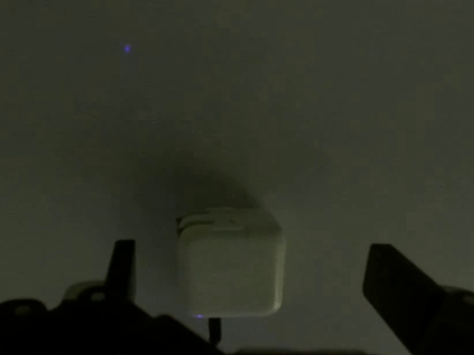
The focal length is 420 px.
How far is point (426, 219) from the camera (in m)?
0.204
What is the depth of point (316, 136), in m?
0.191
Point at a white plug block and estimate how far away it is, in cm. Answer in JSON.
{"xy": [230, 240], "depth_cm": 17.3}
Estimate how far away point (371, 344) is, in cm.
22.6
